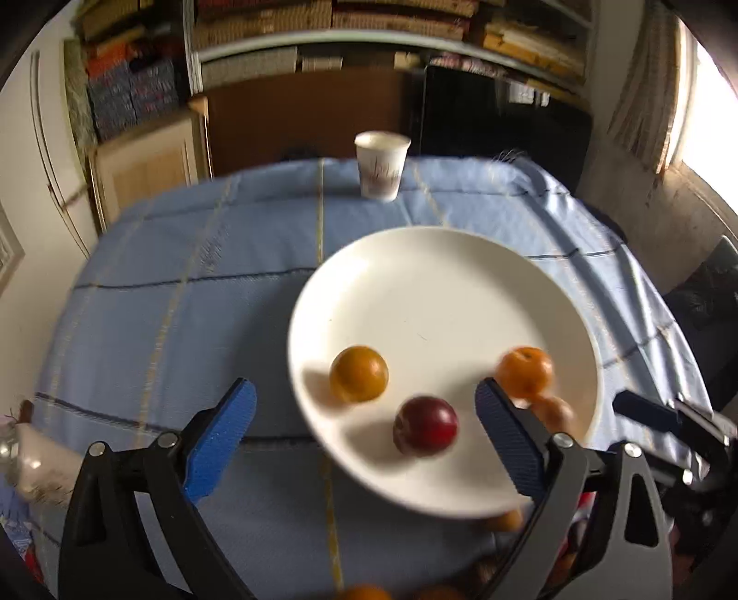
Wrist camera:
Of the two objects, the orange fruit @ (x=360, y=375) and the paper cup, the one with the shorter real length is the orange fruit.
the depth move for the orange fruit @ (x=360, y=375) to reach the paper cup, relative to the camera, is farther
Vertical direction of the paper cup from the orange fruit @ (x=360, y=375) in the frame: up
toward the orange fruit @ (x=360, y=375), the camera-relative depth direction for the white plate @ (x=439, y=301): closer
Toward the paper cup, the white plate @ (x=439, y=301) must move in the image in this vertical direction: up.
